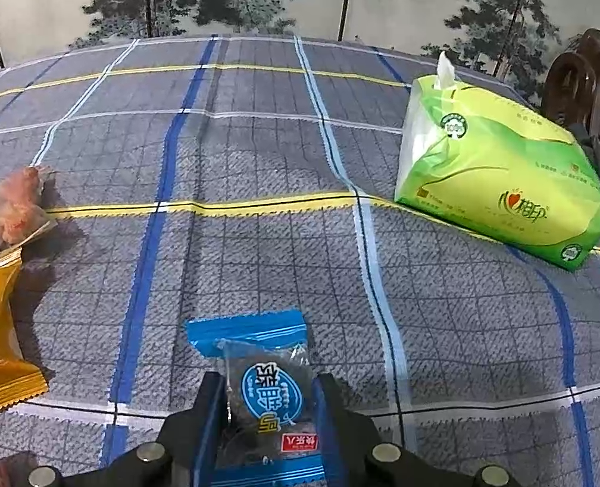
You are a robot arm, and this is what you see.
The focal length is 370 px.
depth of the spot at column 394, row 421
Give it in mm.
119 mm

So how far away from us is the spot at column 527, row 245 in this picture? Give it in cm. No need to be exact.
19 cm

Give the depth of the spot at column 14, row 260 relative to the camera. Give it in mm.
125 mm

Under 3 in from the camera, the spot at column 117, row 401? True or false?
False

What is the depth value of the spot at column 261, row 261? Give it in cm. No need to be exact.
16 cm

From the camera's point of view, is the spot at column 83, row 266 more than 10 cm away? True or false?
True

